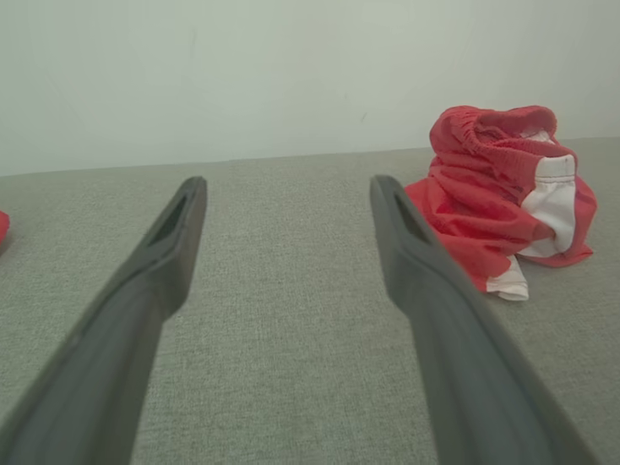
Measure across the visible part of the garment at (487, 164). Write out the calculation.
Real size ≈ 14.4 cm
Edge pixels: (449, 109), (558, 266)
Apparent size = sqrt((558 - 449)^2 + (266 - 109)^2) = 191 px
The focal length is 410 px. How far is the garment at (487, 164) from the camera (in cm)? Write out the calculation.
Distance from the camera = focal length * real size / apparent size = 410 * 14.4 / 191 = 30.9 cm
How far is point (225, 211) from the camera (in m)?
0.385
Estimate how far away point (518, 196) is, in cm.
29.1
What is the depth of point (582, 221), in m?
0.284
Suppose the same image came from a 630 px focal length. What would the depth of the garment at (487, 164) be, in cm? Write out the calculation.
Distance from the camera = focal length * real size / apparent size = 630 * 14.4 / 191 = 47.5 cm
